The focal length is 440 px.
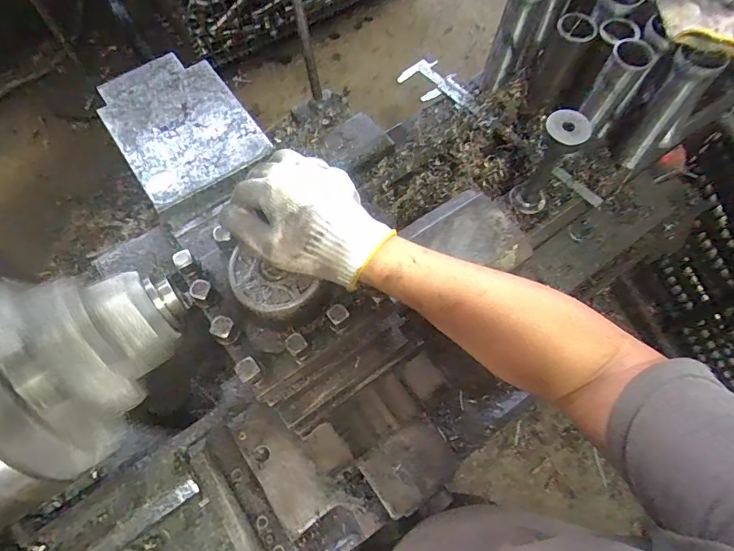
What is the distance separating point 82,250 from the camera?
1.534m

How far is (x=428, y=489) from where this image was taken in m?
0.490

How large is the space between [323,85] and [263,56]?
0.942 feet

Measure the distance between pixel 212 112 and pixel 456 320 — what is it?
0.501 metres

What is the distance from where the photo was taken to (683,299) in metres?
1.278

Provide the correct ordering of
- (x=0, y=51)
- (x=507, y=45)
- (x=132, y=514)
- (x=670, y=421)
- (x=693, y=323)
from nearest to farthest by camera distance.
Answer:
(x=670, y=421)
(x=132, y=514)
(x=507, y=45)
(x=693, y=323)
(x=0, y=51)

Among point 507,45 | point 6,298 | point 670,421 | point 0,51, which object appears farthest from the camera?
point 0,51

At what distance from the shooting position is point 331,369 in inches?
18.25

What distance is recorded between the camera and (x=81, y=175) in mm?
1755

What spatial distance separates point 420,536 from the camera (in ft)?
1.333

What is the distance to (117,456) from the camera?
2.009ft

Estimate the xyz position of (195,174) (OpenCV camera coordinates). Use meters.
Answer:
(-0.236, -0.139, 0.602)

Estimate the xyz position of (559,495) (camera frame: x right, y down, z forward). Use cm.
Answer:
(57.3, 65.3, 129.3)

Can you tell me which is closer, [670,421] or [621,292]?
[670,421]

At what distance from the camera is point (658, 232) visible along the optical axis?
99.4 centimetres

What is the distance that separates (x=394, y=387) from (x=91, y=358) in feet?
1.043

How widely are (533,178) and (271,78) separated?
4.762 feet

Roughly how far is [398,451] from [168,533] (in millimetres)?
329

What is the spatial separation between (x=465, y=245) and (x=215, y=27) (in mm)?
1567

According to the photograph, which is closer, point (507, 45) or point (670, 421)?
point (670, 421)

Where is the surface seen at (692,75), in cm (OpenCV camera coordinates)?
(40.1, -24.6, 54.0)

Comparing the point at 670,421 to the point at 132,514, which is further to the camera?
the point at 132,514

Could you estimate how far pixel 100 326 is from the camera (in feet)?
1.312
